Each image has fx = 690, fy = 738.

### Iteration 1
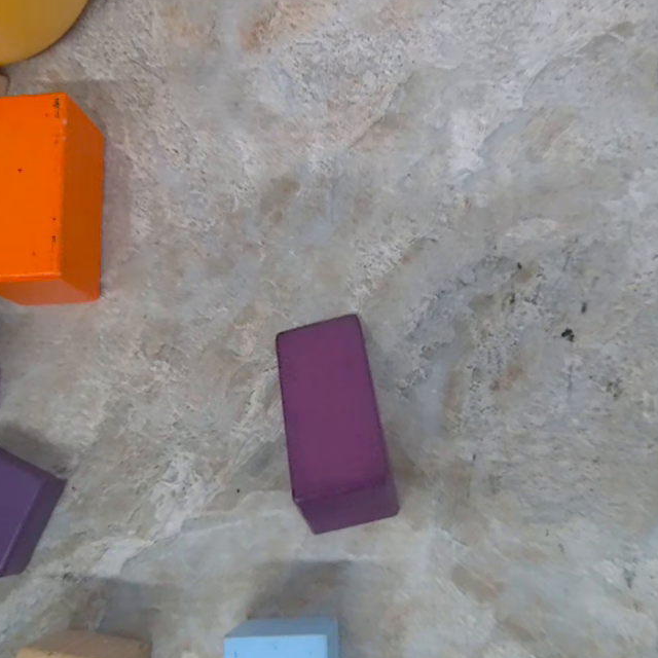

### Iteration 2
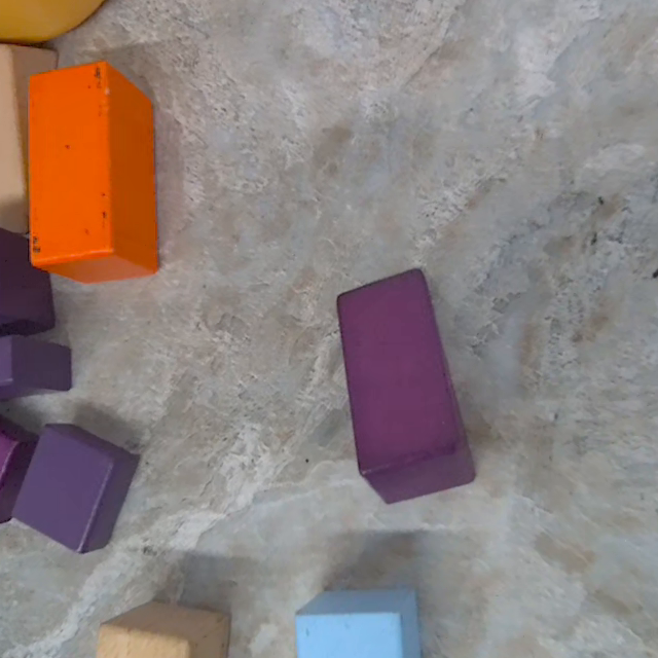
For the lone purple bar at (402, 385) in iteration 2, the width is 3.2 cm.
